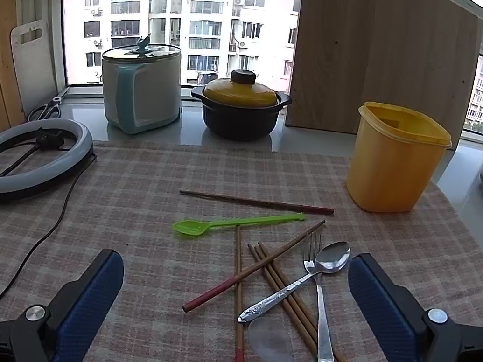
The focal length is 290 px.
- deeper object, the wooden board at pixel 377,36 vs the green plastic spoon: The wooden board
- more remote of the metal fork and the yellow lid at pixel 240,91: The yellow lid
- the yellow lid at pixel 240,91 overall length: 132 mm
